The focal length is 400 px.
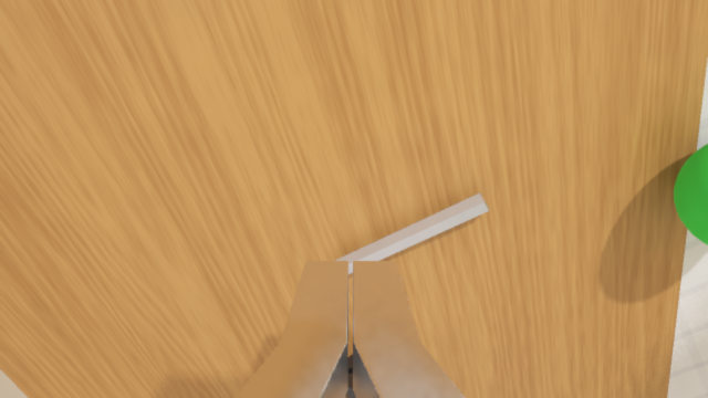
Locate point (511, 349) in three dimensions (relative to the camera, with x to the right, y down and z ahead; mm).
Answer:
(76, 73, 193)

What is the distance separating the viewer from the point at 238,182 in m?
0.153

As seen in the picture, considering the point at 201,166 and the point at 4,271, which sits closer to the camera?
the point at 201,166

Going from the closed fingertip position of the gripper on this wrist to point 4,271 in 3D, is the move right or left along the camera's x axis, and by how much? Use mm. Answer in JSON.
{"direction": "left", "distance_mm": 151}

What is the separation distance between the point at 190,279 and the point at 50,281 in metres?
0.062

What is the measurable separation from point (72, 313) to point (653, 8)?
0.257 m

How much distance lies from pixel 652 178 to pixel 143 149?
0.624 ft

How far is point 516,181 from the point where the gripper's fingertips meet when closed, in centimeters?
8.9

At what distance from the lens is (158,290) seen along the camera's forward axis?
0.584ft

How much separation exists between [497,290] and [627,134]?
0.079 m

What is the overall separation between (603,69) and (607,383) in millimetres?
160

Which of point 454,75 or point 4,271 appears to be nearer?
point 454,75

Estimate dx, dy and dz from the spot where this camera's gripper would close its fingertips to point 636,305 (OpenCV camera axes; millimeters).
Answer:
(128, 28, 86)

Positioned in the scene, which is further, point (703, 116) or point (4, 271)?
point (4, 271)

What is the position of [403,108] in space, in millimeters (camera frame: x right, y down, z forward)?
(17, -31, 140)

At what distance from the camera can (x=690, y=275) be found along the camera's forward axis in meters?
0.172

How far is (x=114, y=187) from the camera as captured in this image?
15.5 centimetres

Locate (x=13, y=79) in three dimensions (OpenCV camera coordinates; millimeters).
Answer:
(-116, -41, 136)

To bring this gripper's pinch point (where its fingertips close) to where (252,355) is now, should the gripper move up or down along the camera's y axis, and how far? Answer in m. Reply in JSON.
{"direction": "down", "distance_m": 0.057}

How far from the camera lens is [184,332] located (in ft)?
0.622

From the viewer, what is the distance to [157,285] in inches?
6.96

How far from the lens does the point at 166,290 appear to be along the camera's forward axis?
0.178 meters

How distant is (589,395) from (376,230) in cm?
15.1

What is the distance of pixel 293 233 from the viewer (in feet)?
0.537

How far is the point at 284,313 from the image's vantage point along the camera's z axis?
18.4 cm
